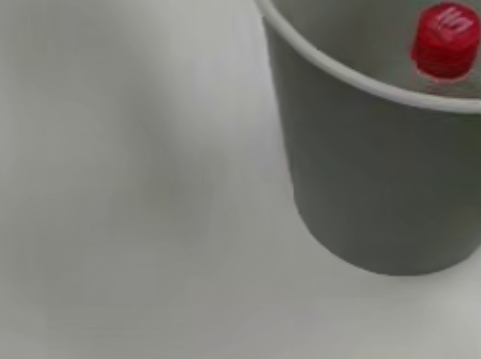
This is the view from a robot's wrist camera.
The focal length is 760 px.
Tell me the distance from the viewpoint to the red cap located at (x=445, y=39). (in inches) 13.5 inches
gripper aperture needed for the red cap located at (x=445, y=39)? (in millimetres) 29 millimetres
